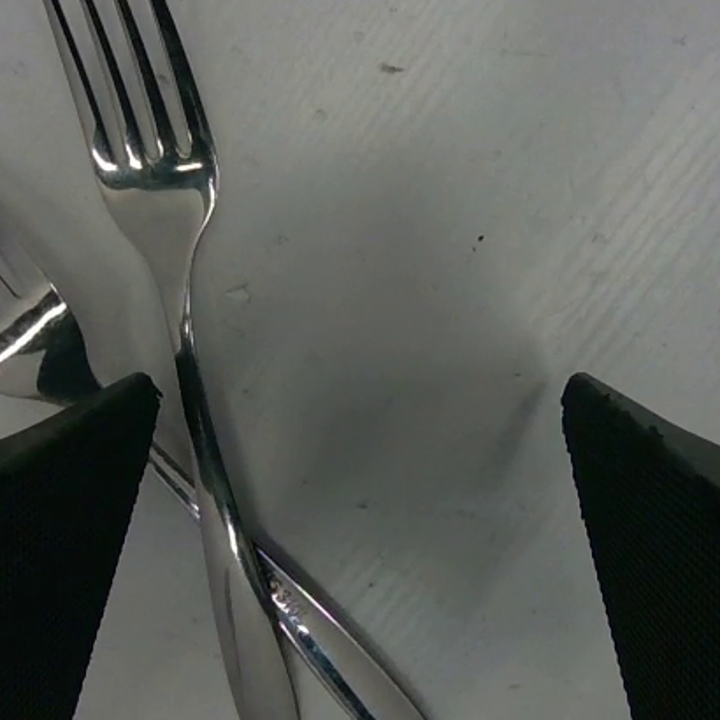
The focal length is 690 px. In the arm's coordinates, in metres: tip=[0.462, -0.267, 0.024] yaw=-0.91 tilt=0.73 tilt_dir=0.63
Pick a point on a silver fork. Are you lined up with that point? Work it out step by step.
Silver fork: at (20, 350)
Going straight down, the gripper lands at: (351, 405)
Gap right in the picture: about -0.073 m
Gap up in the picture: about 0.014 m
Picture right, in the arm's axes = (cos(yaw), sin(yaw)) = (cos(-0.91), sin(-0.91)) = (0.614, -0.790)
Picture up, in the arm's axes = (-sin(yaw), cos(yaw)) = (0.790, 0.614)
Move = gap right * picture right + gap up * picture up = -0.073 * (0.614, -0.790) + 0.014 * (0.790, 0.614) = (-0.034, 0.066) m
Goal = tip + move = (0.462, -0.267) + (-0.034, 0.066) = (0.428, -0.201) m
Length of the move = sqrt((-0.034)^2 + 0.066^2) = 0.074 m
Lined up (within 0.02 m)? 0.074 >= 0.02, so no
